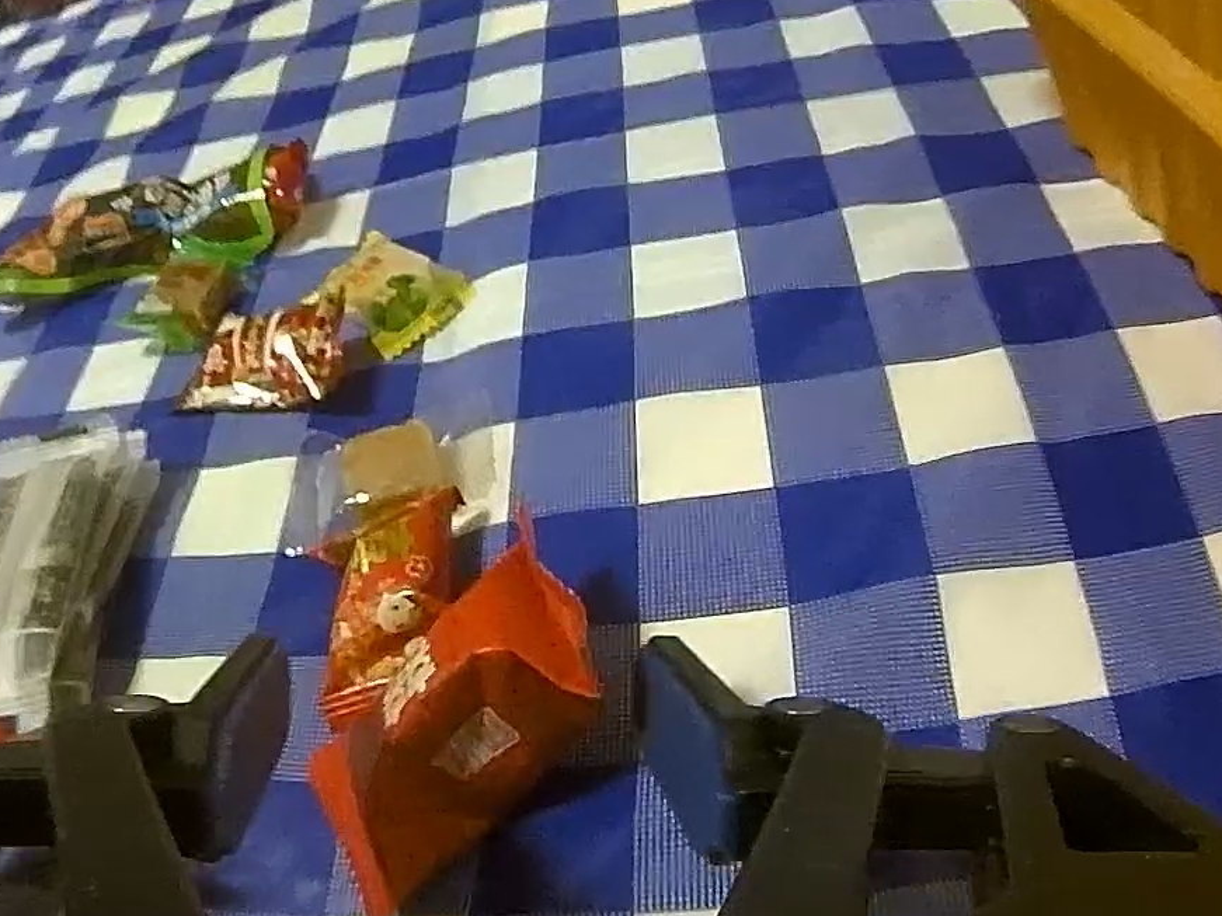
(1) Tell me how far into the scene the small red packet located at column 488, row 699 sits, measured from the camera. [cm] A rough figure will do. Don't use digits.
Solution: fifteen centimetres
(2) Give me the longest visible dimension of the small red packet located at column 488, row 699. [cm] A rough figure will do. Don't use digits.
Solution: five centimetres
